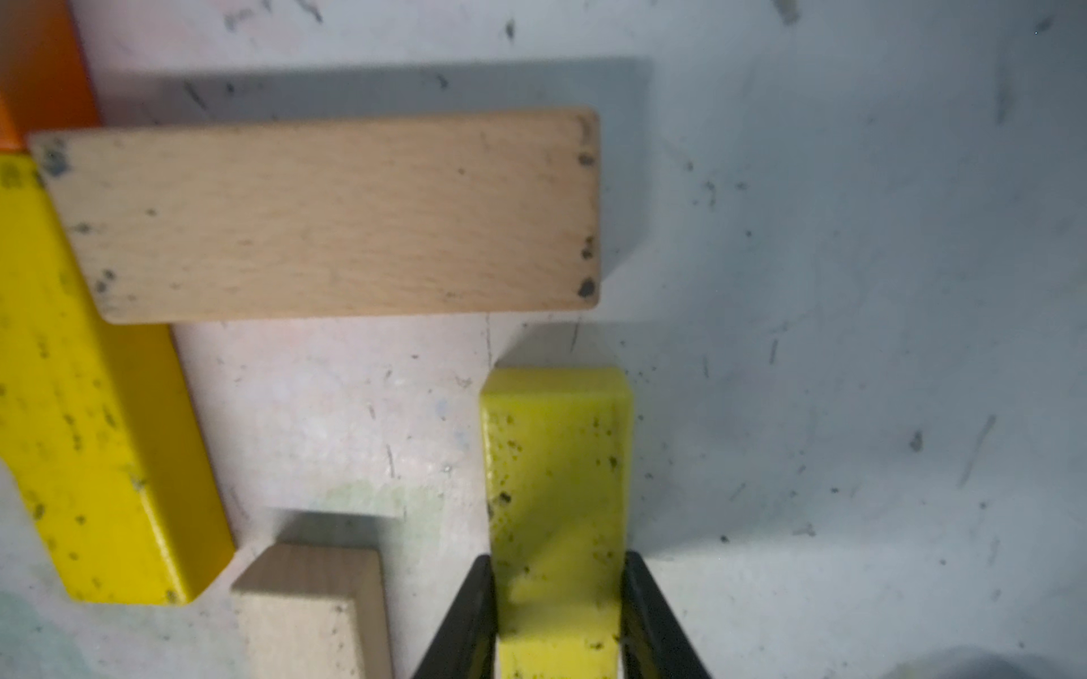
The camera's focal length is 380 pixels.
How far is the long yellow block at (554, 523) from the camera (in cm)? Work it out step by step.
Physical size ≈ 2.8 cm
Edge pixels: (489, 523), (625, 523)
Apparent size = 625 − 489 = 136 px
Depth = focal length × physical size ÷ apparent size = 380 × 2.8 ÷ 136 = 7.8 cm
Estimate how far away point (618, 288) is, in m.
0.080
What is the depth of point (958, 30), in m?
0.066
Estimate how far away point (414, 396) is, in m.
0.088
